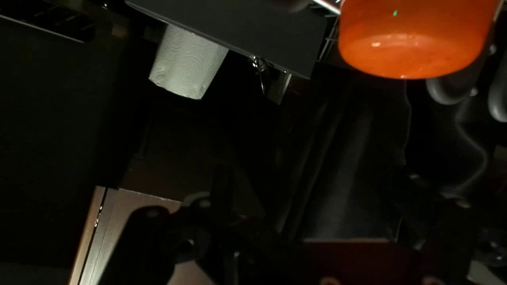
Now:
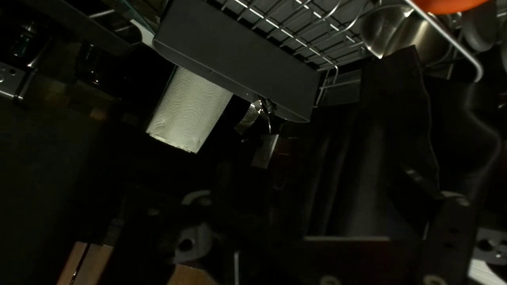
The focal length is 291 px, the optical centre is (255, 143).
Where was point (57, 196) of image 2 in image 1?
[95, 112]
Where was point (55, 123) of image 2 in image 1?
[80, 42]
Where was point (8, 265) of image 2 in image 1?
[68, 168]
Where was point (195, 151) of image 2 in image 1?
[199, 97]
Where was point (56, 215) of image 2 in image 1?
[98, 129]
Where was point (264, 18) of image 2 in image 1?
out of view
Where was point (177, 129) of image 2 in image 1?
[177, 78]
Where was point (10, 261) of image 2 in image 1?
[69, 166]
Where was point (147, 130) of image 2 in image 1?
[149, 77]
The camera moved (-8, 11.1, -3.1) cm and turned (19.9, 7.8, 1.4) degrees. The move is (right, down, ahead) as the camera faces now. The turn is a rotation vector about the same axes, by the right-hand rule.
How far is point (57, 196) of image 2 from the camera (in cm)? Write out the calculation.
In image 1: (95, 112)
Lens distortion: small
Without the rotation = (95, 112) rotated by (-19.9, -7.8, -1.4) degrees = (34, 222)
Disparity in y = 222 - 196 = 26 px
Pixels from centre = 222 - 143 = 79 px
Depth = (focal length * move down - pixels from centre * move ahead) / disparity = (291 * 11.1 - 79 * (-3.1)) / 26 = (3230.1 - (-244.9)) / 26 = 3475 / 26 = 133.7 cm
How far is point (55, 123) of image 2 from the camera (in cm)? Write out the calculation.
In image 1: (80, 42)
Lens distortion: small
Without the rotation = (80, 42) rotated by (-19.9, -7.8, -1.4) degrees = (32, 148)
Disparity in y = 148 - 123 = 25 px
Pixels from centre = 148 - 143 = 5 px
Depth = (focal length * move down - pixels from centre * move ahead) / disparity = (291 * 11.1 - 5 * (-3.1)) / 25 = (3230.1 - (-15.5)) / 25 = 3245.6 / 25 = 129.8 cm
